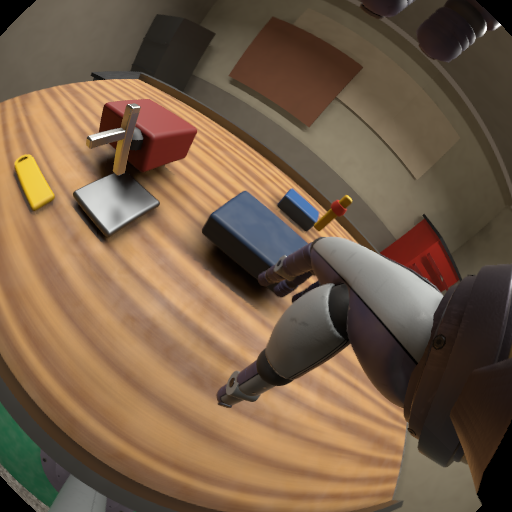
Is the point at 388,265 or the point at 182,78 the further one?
the point at 182,78

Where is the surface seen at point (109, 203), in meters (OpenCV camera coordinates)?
(-0.233, -0.083, 0.257)

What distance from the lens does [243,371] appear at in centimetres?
11.2

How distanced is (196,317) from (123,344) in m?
0.11

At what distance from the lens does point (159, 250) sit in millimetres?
294

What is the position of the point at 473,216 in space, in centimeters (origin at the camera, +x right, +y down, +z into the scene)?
(407.3, -74.0, 217.1)

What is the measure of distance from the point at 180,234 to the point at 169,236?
21 millimetres

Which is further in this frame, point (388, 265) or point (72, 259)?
point (72, 259)

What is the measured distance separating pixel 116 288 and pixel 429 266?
355.1 centimetres

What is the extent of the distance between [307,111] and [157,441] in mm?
3512

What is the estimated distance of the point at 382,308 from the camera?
0.177 feet

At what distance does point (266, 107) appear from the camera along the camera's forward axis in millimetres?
2799

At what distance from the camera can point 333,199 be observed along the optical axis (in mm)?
3285

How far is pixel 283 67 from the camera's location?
2170mm

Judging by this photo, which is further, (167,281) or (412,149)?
(412,149)

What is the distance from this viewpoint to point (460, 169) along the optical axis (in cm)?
194.5

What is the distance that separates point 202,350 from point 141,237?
195 millimetres

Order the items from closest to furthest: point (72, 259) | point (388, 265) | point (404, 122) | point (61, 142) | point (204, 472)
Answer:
point (388, 265) < point (204, 472) < point (72, 259) < point (61, 142) < point (404, 122)

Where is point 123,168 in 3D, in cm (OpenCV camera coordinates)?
(-19.4, -12.8, 23.5)

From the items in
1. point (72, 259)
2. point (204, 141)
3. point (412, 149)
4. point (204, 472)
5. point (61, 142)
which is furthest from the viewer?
point (412, 149)

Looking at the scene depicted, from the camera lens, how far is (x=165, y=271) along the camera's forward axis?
0.28 metres

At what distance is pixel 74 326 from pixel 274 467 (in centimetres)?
33.1

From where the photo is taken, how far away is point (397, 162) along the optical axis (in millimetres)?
2487
